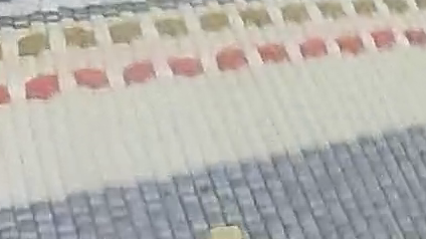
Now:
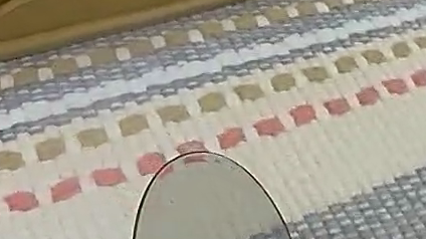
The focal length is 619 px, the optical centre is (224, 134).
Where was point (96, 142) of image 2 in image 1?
[175, 31]
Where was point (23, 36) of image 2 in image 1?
out of view
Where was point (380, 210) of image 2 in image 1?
out of view
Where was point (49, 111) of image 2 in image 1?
out of view
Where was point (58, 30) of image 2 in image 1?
out of view
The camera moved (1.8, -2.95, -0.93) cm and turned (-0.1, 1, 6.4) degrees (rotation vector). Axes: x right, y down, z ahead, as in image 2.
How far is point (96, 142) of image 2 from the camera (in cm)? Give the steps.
In image 1: (175, 31)
Lens distortion: small
With the camera's turn undone = (175, 31) rotated by (0.1, -1, -6.4) degrees = (153, 36)
Disparity in y = 36 − 142 = -106 px
Pixels from centre = 36 − 134 = -98 px
Depth = (focal length × move down − pixels from centre × move ahead) ÷ disparity = (619 × (-2.95) − (-98) × (-0.93)) ÷ (-106) = (-1826.05 − 91.14) ÷ (-106) = -1917.19 ÷ (-106) = 18.1 cm
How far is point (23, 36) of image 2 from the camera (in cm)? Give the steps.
In image 1: out of view, so can't triangulate
Depth by eye ≈ 19.3 cm
